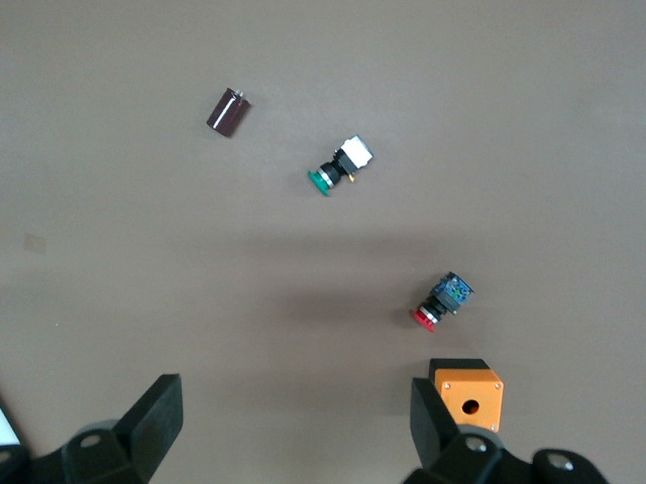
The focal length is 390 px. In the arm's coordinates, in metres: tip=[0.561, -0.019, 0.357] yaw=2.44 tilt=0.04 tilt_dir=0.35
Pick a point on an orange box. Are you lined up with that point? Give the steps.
Orange box: at (467, 391)
Spot straight below the gripper: (319, 249)
Error right in the picture ≈ 0.184 m
Error up in the picture ≈ -0.172 m
Picture right, in the arm's axes = (cos(yaw), sin(yaw)) = (cos(2.44), sin(2.44)) = (-0.764, 0.645)
Picture up, in the arm's axes = (-sin(yaw), cos(yaw)) = (-0.645, -0.764)
Move = error right × picture right + error up × picture up = 0.184 × (-0.764, 0.645) + (-0.172) × (-0.645, -0.764) = (-0.030, 0.250) m
New position = tip + move = (0.561, -0.019) + (-0.030, 0.250) = (0.531, 0.231) m
Distance to move = √((-0.030)² + 0.250²) = 0.252 m
Lined up (within 0.02 m)? 0.252 ≥ 0.02, so no
